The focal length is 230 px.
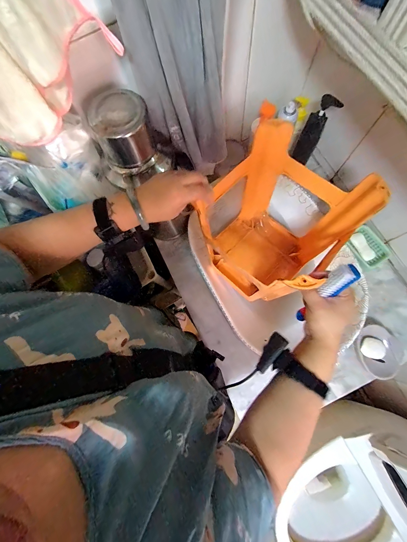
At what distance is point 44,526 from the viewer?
15.2 centimetres

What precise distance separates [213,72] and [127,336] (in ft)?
1.469

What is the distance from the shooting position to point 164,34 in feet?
1.045

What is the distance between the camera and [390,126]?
1.692ft

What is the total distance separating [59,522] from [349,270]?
1.328ft

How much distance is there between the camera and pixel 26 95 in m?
0.311

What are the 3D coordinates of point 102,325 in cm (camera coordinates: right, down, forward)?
(-13.4, 7.2, 30.5)

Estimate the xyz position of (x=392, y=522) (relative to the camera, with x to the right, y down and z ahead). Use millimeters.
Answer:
(691, 919, 844)

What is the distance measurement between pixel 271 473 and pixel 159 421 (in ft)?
0.600

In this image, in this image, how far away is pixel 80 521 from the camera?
0.539 feet

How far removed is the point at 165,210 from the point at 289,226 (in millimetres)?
510

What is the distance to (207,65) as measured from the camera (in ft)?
1.231

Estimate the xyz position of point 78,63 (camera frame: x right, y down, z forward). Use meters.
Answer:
(-0.231, -0.384, 0.427)

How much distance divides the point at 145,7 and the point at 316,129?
19.50 inches

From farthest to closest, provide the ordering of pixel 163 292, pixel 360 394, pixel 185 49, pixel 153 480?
pixel 360 394
pixel 163 292
pixel 185 49
pixel 153 480

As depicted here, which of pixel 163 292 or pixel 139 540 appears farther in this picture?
pixel 163 292

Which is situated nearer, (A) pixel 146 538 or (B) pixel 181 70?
(A) pixel 146 538

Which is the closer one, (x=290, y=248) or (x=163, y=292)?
(x=290, y=248)

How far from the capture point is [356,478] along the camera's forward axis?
40.53 inches

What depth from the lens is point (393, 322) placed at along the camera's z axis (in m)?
0.660

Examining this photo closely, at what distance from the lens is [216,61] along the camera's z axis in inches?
14.74

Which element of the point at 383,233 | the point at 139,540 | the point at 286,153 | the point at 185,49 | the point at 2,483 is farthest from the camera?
the point at 383,233

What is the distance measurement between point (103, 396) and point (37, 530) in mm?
106
